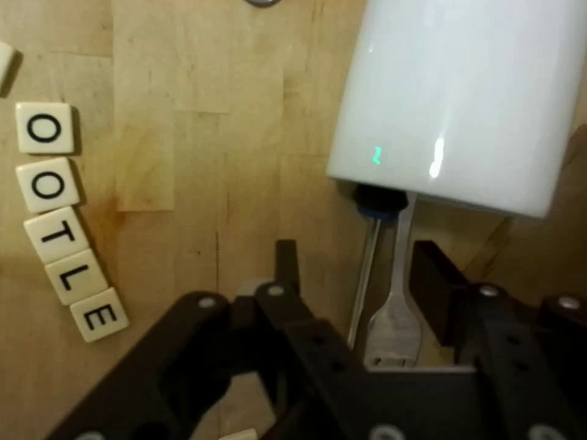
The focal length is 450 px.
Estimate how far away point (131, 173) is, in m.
0.18
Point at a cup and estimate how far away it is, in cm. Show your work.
Position in the image: (459, 104)
Opposite edges: (350, 67), (574, 111)
Size in the image = sqrt((574 - 350)^2 + (111 - 67)^2) = 228 px
Real size: about 7.7 cm
Distance from the camera = focal length * real size / size in the image = 450 * 7.7 / 228 = 15.2 cm
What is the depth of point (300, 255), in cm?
21.0
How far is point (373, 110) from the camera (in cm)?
15.9
